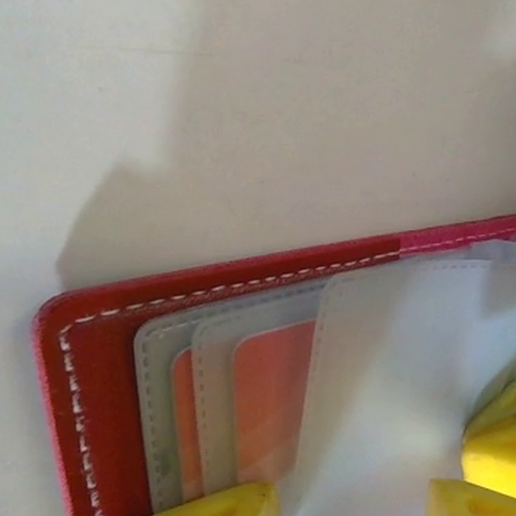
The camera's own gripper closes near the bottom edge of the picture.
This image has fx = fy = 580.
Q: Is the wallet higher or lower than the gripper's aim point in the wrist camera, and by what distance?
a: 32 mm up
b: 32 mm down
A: a
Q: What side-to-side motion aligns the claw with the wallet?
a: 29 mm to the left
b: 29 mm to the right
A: a
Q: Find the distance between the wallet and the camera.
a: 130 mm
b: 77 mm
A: b
